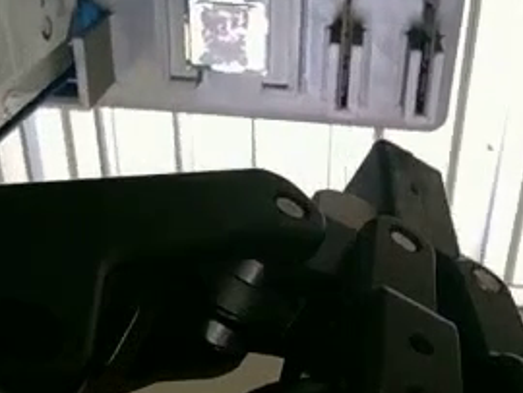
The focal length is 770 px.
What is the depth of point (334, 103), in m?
0.344
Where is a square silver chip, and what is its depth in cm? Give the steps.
Location: (227, 24)
Endpoints: (186, 29), (267, 33)
Size in the image = sqrt((267 - 186)^2 + (33 - 29)^2) = 81 px
Real size ≈ 3.6 cm
Distance from the camera = focal length * real size / size in the image = 770 * 3.6 / 81 = 34.2 cm
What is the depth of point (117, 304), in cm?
8.9
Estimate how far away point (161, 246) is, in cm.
9.1
